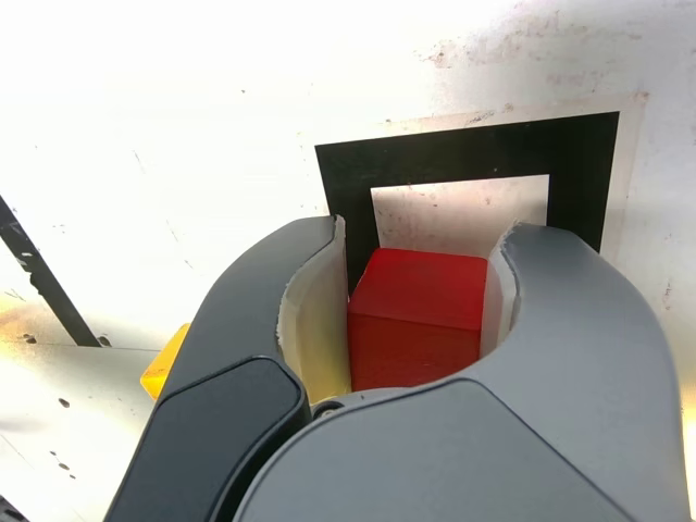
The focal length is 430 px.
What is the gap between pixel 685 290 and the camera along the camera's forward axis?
0.150 meters

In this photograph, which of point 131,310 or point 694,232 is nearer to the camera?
point 694,232

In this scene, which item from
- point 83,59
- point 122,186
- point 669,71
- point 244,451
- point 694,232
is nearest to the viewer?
point 244,451

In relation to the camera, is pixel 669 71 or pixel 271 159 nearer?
pixel 669 71

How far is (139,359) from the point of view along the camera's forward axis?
0.854 feet

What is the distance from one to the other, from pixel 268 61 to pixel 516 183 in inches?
3.70

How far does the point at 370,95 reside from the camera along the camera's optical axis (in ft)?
0.462

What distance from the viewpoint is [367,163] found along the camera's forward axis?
6.07 inches

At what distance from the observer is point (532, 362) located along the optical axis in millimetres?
65

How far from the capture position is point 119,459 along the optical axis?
34.9 centimetres

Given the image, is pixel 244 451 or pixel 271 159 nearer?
pixel 244 451

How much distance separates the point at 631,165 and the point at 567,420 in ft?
0.361

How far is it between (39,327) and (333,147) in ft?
0.782

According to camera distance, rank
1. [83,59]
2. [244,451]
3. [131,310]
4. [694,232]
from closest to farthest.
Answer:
1. [244,451]
2. [694,232]
3. [83,59]
4. [131,310]

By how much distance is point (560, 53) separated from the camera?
121mm

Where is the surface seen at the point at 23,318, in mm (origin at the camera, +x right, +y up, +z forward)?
(-205, -36, 268)

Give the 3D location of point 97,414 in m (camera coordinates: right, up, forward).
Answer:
(-0.186, -0.115, 0.315)

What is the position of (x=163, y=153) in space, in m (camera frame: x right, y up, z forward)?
(-0.075, 0.044, 0.174)

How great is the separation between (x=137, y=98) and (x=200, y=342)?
12.5 centimetres

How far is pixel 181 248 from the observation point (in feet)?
0.656

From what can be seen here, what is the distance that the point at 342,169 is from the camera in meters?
0.158

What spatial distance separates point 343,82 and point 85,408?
12.22 inches

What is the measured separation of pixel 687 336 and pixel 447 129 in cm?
12.2
